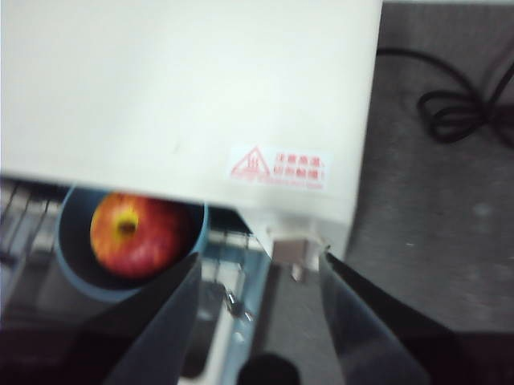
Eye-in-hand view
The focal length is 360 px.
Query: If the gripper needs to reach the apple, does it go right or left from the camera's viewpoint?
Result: left
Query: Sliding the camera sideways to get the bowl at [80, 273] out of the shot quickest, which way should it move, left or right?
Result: right
